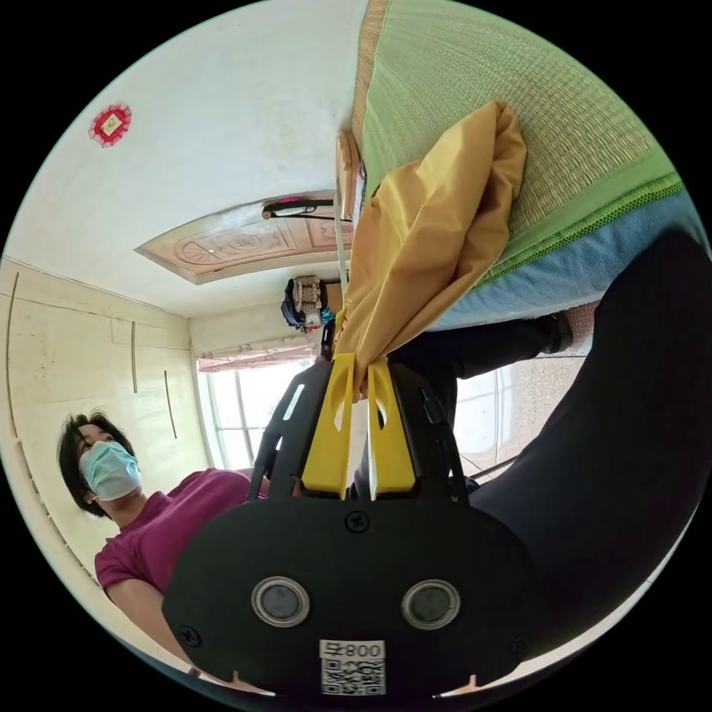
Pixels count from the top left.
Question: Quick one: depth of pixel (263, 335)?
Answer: 10.6 feet or so.

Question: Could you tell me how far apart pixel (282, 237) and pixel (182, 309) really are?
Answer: Close to 8.0 feet.

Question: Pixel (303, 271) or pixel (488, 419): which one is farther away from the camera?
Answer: My answer is pixel (303, 271).

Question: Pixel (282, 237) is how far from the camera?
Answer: It's 5.6 feet away.

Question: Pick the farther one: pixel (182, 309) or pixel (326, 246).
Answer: Pixel (182, 309) is deeper.

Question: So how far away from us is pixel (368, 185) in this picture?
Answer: 2.0 feet from the camera.

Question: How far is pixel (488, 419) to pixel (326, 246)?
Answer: Approximately 7.2 feet.

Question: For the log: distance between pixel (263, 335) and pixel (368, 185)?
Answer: The distance is about 10.2 feet.

